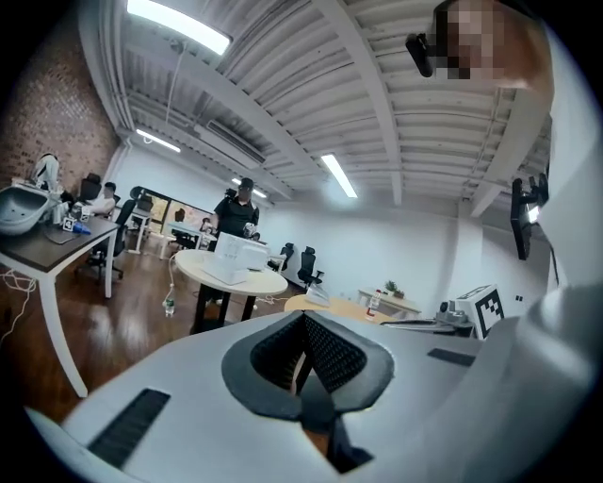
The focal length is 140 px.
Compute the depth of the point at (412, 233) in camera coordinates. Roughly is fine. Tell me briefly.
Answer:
Maybe 2.6 m.
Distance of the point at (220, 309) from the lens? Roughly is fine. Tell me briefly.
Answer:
1.3 m.
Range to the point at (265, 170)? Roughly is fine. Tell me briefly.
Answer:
About 3.8 m.
